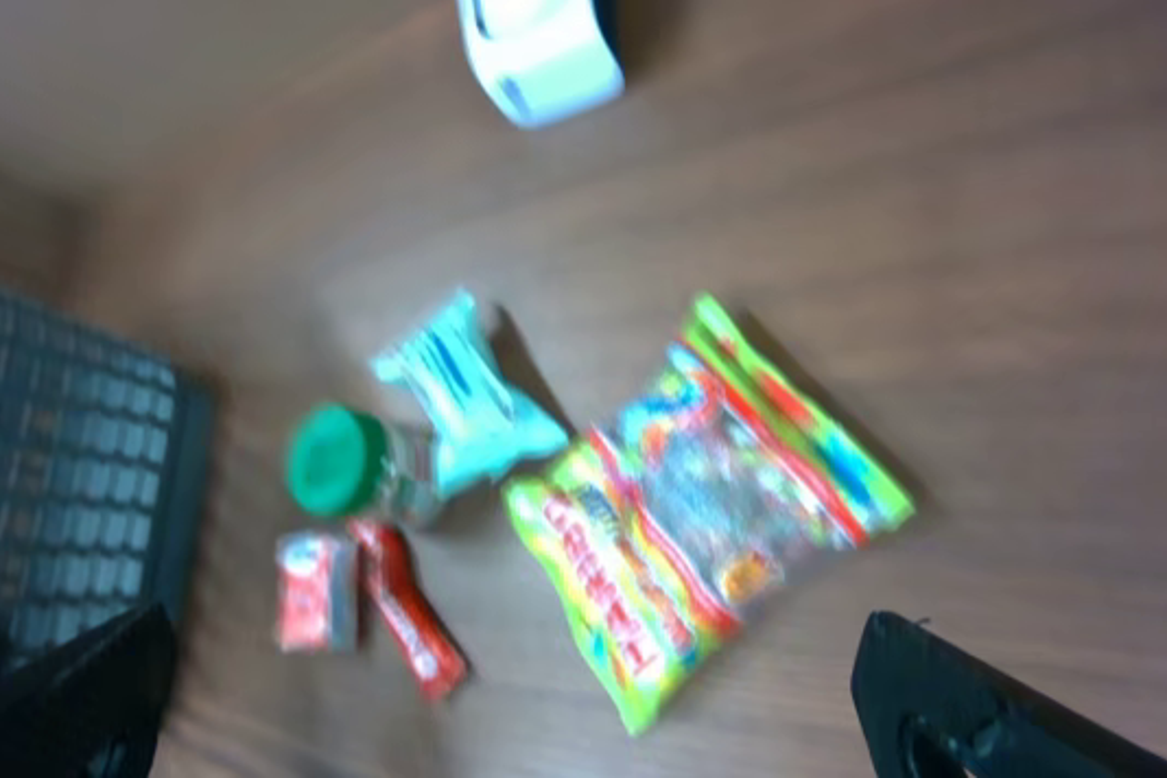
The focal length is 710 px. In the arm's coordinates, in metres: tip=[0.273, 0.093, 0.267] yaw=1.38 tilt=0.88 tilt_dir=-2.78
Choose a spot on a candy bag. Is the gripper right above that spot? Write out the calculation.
Candy bag: at (722, 486)
Spot straight below the gripper: (843, 605)
Offset right in the image ≈ -0.043 m
Offset up in the image ≈ 0.055 m
Image right, in the arm's axes = (cos(yaw), sin(yaw)) = (cos(1.38), sin(1.38)) = (0.190, 0.982)
Image up, in the arm's axes = (-sin(yaw), cos(yaw)) = (-0.982, 0.190)
Move = offset right × image right + offset up × image up = -0.043 × (0.190, 0.982) + 0.055 × (-0.982, 0.190) = (-0.062, -0.032) m
New position = tip + move = (0.273, 0.093) + (-0.062, -0.032) = (0.211, 0.061) m
Distance to move = √((-0.062)² + (-0.032)²) = 0.070 m
Lined up (within 0.02 m)? 0.070 ≥ 0.02, so no
